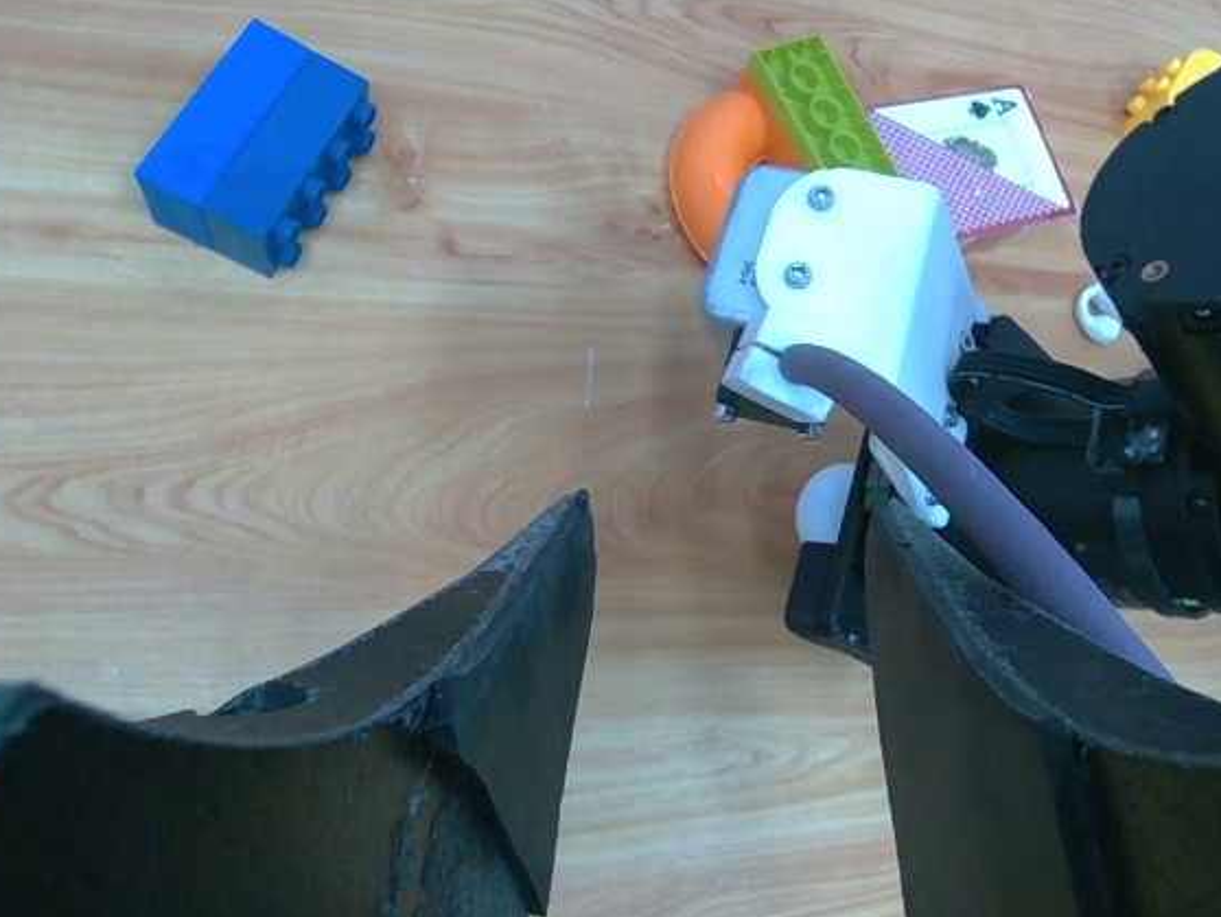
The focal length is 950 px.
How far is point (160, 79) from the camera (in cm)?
30.5
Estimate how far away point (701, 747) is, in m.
0.31
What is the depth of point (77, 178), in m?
0.29
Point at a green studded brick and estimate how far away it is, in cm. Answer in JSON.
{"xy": [808, 95], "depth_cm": 36.1}
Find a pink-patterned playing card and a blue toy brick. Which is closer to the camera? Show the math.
Pink-patterned playing card: pixel (963, 138), depth ≈ 39.9 cm
Blue toy brick: pixel (268, 202), depth ≈ 27.6 cm
Compare the depths: 27.6 < 39.9
Closer: blue toy brick
